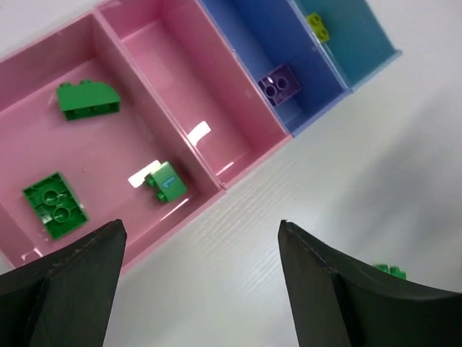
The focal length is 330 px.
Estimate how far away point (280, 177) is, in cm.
34.5
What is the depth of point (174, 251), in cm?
31.0
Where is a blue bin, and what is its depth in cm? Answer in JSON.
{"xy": [259, 20], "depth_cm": 32.2}
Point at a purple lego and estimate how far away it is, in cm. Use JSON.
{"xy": [280, 85], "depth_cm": 33.5}
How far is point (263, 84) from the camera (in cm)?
32.2
